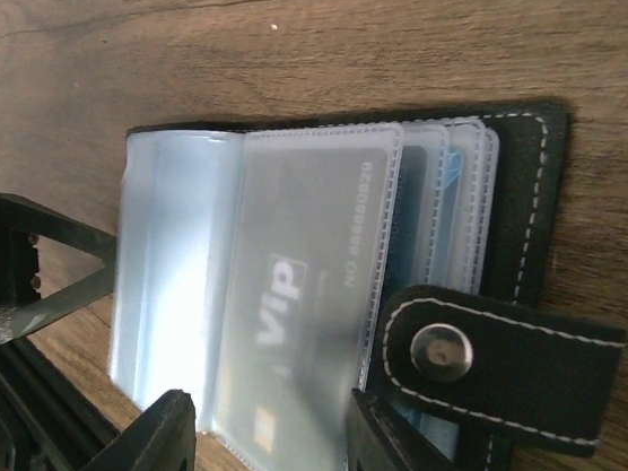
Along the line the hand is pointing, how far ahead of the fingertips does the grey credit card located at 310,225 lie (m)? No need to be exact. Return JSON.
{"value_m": 0.03}
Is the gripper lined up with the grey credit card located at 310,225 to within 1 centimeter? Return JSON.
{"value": false}
